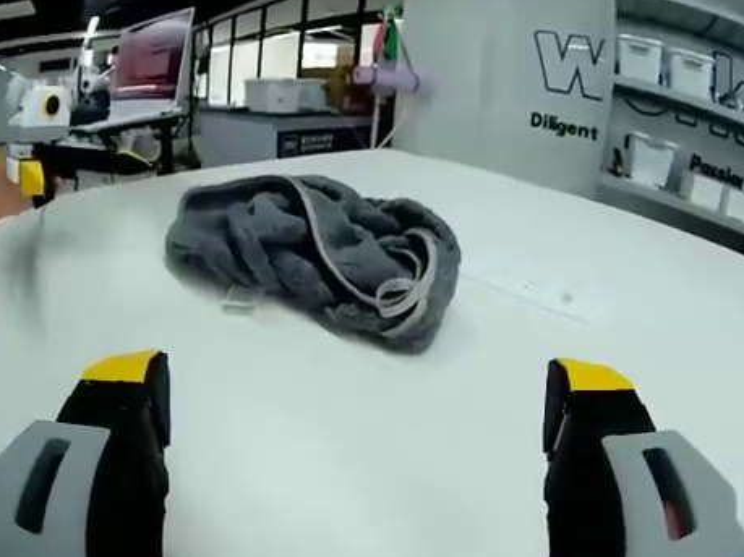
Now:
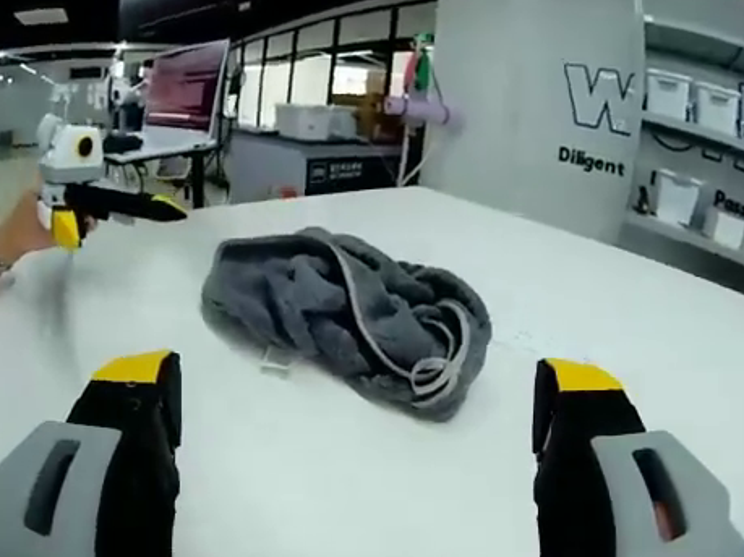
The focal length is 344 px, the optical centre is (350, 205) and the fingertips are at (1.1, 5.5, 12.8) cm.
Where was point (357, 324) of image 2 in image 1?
[319, 252]
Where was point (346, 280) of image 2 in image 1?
[306, 211]
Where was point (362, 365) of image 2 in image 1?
[325, 294]
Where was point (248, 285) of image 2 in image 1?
[210, 225]
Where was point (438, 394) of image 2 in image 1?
[407, 318]
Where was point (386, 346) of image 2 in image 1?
[350, 273]
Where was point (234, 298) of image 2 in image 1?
[194, 237]
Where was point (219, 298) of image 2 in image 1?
[181, 241]
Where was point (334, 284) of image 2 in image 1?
[295, 215]
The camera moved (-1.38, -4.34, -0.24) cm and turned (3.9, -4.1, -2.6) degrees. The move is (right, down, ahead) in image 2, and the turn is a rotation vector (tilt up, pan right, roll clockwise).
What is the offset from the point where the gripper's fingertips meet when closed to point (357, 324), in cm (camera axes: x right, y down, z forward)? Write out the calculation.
Match in image 1: (319, 252)
Lens distortion: too large to triangulate
Depth ≈ 27.6 cm
Right of the camera ≈ 0.6 cm
Down from the camera ≈ 10.0 cm
From the fingertips = (right, down, depth) - fingertips = (0.6, 10.0, 27.6) - (1.1, 5.5, 12.8) = (-0.5, 4.5, 14.8) cm
Between the fingers? no
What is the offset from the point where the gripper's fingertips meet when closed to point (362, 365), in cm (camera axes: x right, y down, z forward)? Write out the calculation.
Match in image 1: (325, 294)
Lens distortion: too large to triangulate
Depth ≈ 26.1 cm
Right of the camera ≈ 1.0 cm
Down from the camera ≈ 13.2 cm
From the fingertips = (right, down, depth) - fingertips = (1.0, 13.2, 26.1) - (1.1, 5.5, 12.8) = (-0.1, 7.7, 13.3) cm
Between the fingers? no
